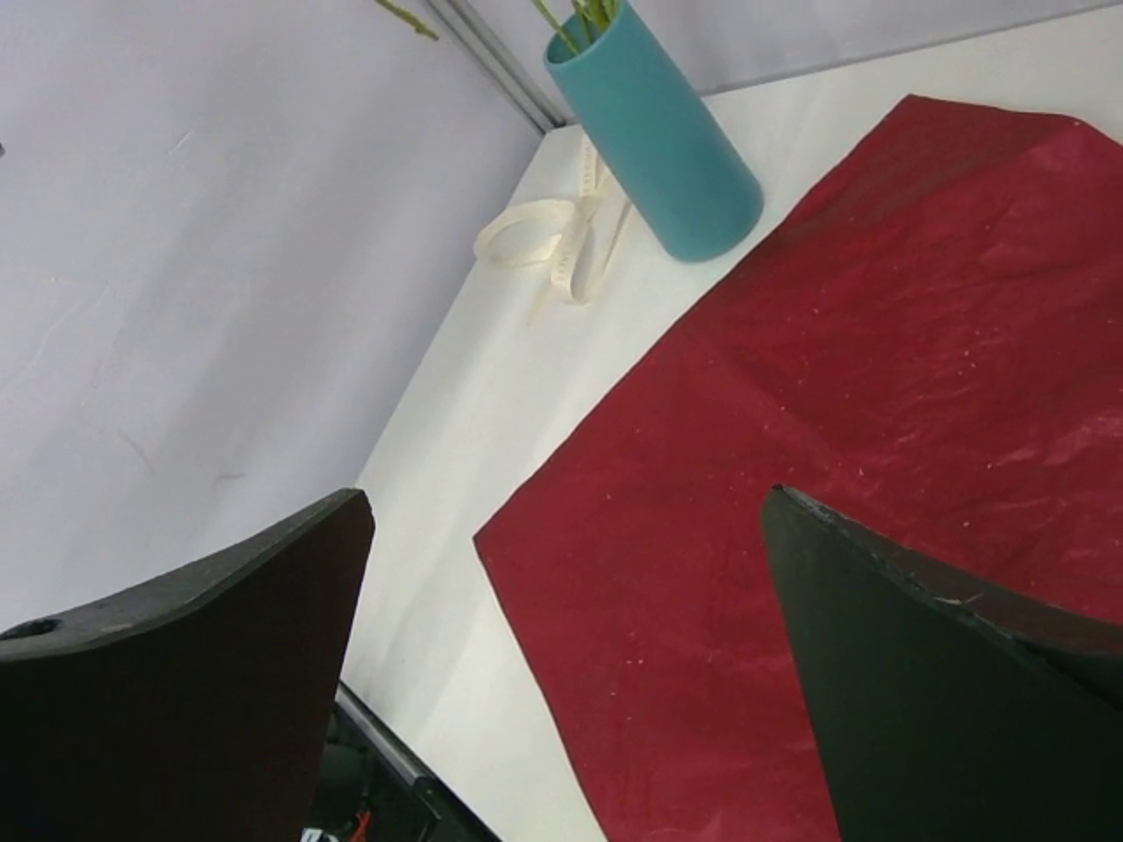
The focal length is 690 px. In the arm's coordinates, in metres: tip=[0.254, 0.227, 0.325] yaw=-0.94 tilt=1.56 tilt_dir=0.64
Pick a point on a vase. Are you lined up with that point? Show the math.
Vase: pixel (653, 130)
Spot straight below the gripper: (943, 754)
Error right in the picture ≈ -0.035 m
Error up in the picture ≈ 0.410 m
Picture right, in the arm's axes = (cos(yaw), sin(yaw)) = (cos(-0.94), sin(-0.94)) = (0.590, -0.808)
Picture up, in the arm's axes = (-sin(yaw), cos(yaw)) = (0.808, 0.590)
Move = error right * picture right + error up * picture up = -0.035 * (0.590, -0.808) + 0.410 * (0.808, 0.590) = (0.311, 0.270) m
New position = tip + move = (0.254, 0.227) + (0.311, 0.270) = (0.565, 0.497) m
Distance to move = sqrt(0.311^2 + 0.270^2) = 0.412 m
Lined up (within 0.02 m)? 0.412 >= 0.02, so no
